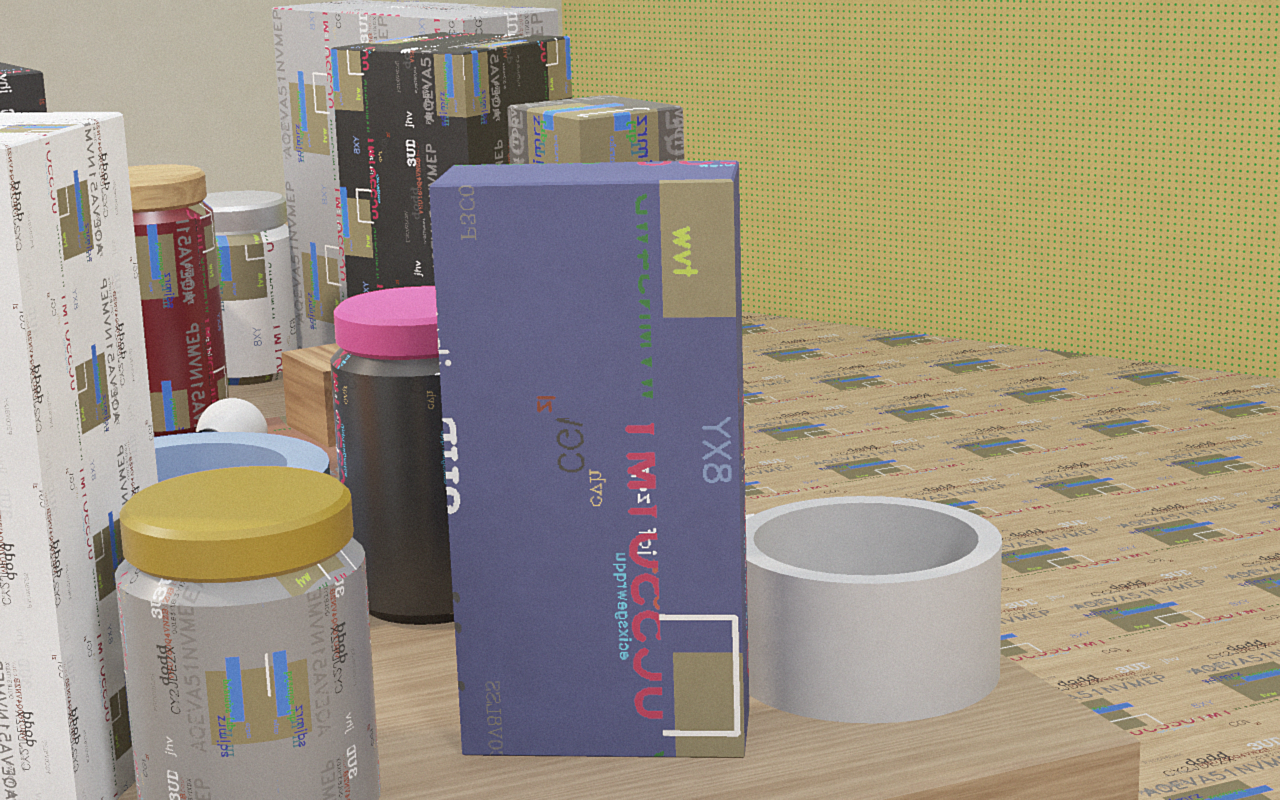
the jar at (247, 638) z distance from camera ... 0.575 m
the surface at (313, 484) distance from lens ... 0.610 m
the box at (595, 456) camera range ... 0.634 m
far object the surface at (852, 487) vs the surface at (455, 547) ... The surface at (852, 487)
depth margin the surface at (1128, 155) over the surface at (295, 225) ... 2.929 m
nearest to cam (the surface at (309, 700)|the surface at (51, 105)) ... The surface at (309, 700)
